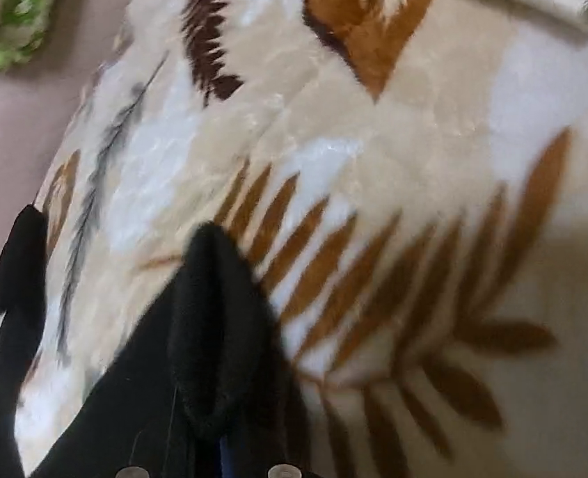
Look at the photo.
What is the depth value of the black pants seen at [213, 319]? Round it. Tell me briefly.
The depth is 15 centimetres.
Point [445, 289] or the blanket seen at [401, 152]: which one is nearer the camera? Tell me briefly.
It looks like point [445, 289] is nearer.
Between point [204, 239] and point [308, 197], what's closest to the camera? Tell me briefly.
Going with point [308, 197].
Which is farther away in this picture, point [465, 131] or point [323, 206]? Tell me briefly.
point [323, 206]
